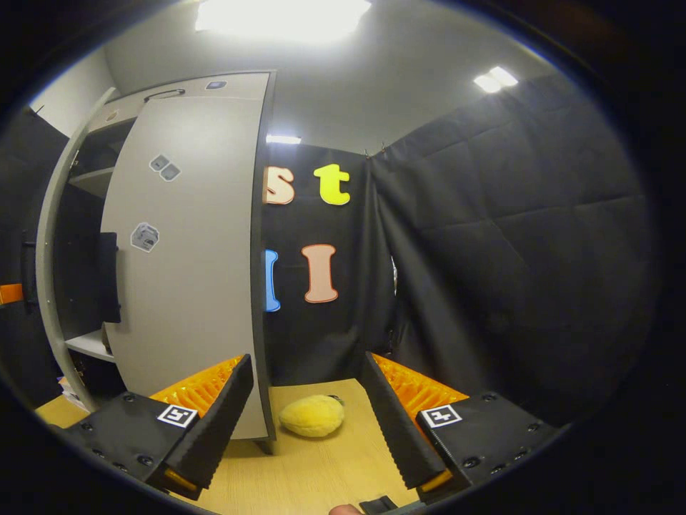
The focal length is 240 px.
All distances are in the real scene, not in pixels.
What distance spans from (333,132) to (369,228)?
2.254 ft

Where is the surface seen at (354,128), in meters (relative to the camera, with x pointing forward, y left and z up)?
(1.191, -0.100, 0.890)

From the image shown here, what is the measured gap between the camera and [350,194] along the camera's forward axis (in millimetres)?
1166

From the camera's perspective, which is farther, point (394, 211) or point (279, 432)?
point (394, 211)

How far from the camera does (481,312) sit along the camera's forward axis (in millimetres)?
645

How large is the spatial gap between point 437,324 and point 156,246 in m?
0.895

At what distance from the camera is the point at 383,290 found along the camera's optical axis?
1.067 metres

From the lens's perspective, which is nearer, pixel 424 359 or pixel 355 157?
pixel 424 359

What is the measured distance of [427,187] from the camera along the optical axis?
0.874m

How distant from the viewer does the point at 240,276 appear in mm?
311

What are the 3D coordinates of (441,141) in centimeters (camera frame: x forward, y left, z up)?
(78.4, -43.9, 54.9)

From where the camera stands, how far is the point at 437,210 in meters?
0.830

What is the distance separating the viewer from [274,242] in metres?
0.972

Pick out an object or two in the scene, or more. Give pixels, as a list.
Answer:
- single light wooden tabletop (308,472)

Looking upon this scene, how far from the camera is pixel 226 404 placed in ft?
0.254

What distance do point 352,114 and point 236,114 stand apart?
3.749 feet

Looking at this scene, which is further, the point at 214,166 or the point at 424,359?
the point at 424,359

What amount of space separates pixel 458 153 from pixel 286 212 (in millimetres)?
808
